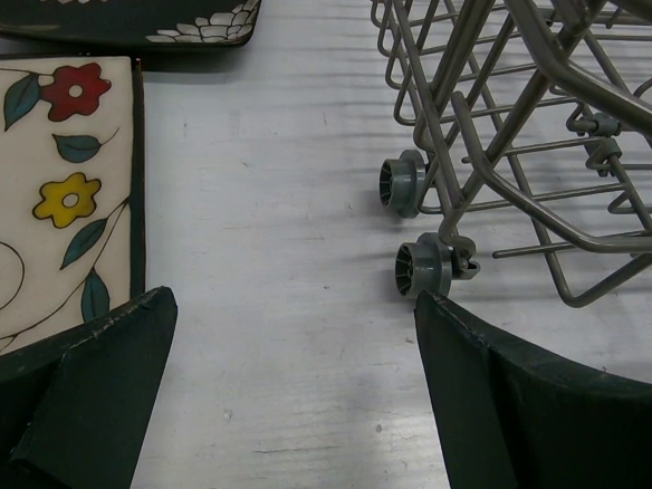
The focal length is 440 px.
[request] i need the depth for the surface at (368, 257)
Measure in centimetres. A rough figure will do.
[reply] About 23 cm
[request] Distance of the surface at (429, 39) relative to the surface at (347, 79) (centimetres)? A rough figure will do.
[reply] About 8 cm
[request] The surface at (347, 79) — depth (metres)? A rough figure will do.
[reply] About 0.30 m
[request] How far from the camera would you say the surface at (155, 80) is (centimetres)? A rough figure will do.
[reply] About 28 cm
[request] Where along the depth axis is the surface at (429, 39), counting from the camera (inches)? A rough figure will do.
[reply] About 13 in
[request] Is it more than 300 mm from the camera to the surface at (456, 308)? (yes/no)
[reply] No
